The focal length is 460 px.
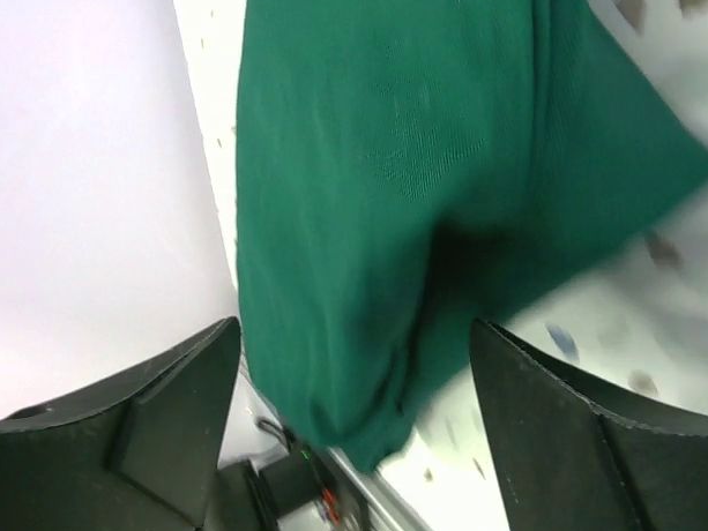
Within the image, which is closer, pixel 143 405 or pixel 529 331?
pixel 143 405

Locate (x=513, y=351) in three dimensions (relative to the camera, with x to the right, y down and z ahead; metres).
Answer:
(0.039, 0.021, 0.111)

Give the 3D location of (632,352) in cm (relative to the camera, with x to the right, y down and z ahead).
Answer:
(10.0, 3.1, 16.1)

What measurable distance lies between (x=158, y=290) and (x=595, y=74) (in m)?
0.630

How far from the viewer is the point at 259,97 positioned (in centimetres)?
21.1

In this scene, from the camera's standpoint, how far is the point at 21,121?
52.3 centimetres

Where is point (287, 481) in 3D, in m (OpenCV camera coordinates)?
(-0.070, 0.227, 0.469)

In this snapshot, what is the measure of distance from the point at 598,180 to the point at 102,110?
1.954 feet

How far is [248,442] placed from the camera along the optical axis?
2.612 ft

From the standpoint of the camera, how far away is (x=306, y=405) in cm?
22.7

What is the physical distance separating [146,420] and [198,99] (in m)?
0.548

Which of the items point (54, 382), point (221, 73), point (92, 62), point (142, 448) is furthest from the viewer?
point (54, 382)

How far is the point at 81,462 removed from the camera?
0.064 m

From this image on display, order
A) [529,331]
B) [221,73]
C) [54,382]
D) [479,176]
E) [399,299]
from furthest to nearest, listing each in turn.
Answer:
[54,382] > [221,73] > [529,331] > [399,299] > [479,176]

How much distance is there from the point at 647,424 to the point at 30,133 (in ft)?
2.138

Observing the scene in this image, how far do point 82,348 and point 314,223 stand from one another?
0.570 metres

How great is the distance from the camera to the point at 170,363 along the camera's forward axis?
4.09 inches

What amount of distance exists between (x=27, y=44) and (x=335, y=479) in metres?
0.584

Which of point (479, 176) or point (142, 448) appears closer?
point (142, 448)

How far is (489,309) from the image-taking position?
0.164 meters

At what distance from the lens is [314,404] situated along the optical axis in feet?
0.714

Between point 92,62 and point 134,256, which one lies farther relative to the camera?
point 134,256

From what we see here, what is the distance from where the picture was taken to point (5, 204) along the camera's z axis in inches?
21.00
